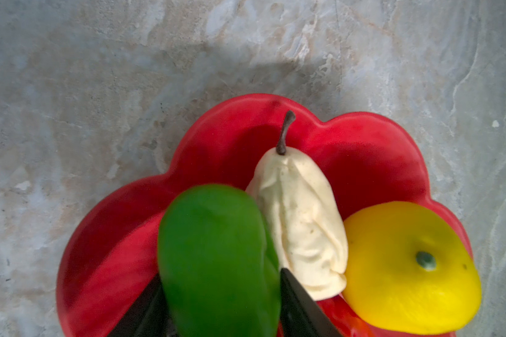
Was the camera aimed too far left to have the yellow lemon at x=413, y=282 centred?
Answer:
yes
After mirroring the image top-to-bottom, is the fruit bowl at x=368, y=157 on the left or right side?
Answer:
right
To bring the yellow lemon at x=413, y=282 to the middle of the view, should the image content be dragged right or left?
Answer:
left
